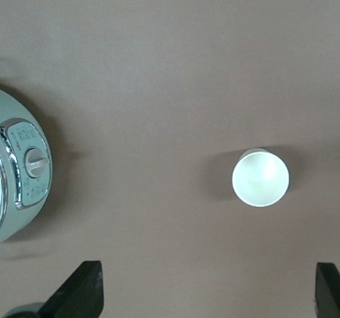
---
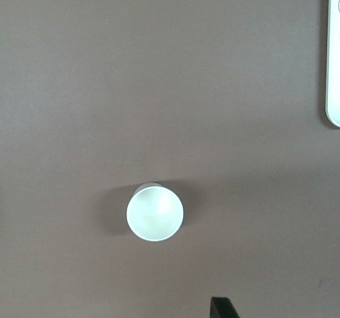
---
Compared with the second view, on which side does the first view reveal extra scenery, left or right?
left
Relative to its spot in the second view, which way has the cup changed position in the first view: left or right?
right
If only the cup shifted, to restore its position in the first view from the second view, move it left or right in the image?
right
